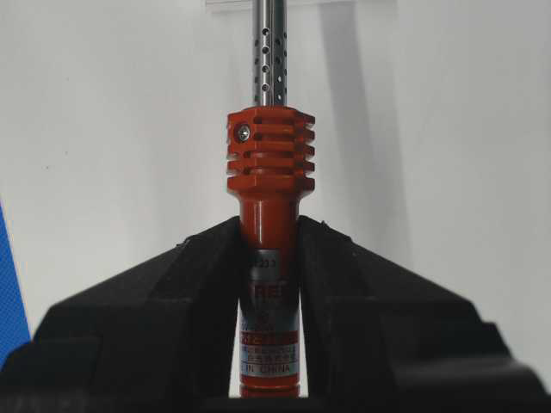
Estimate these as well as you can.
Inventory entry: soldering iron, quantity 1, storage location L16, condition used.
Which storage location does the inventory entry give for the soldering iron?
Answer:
The storage location given is L16.
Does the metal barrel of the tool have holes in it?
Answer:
Yes, it does.
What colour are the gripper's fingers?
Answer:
Black
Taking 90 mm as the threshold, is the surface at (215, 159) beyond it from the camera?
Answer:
Yes
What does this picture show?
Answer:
A soldering iron with a red handle and a perforated metal barrel is held between two black gripper fingers above a pale surface.
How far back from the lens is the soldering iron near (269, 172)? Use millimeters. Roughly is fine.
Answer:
148 mm
